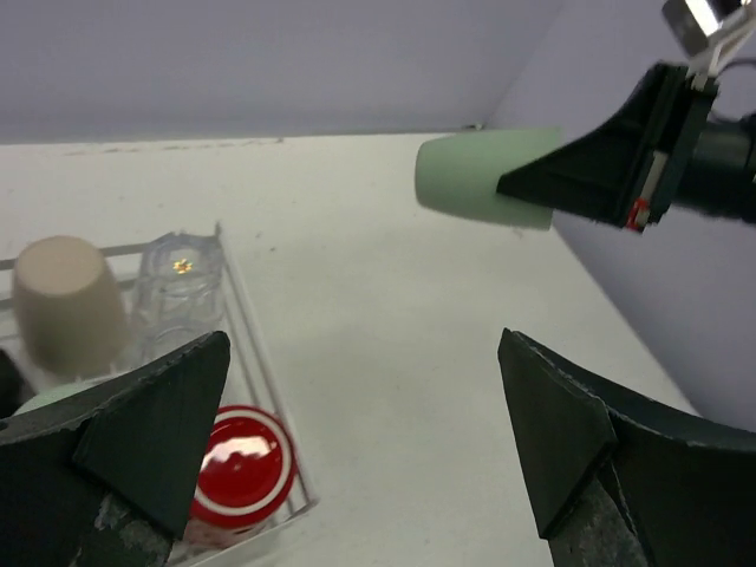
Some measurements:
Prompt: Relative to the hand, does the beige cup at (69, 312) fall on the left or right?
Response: From what I can see, left.

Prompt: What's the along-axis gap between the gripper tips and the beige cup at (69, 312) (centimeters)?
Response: About 11.9 cm along the axis.

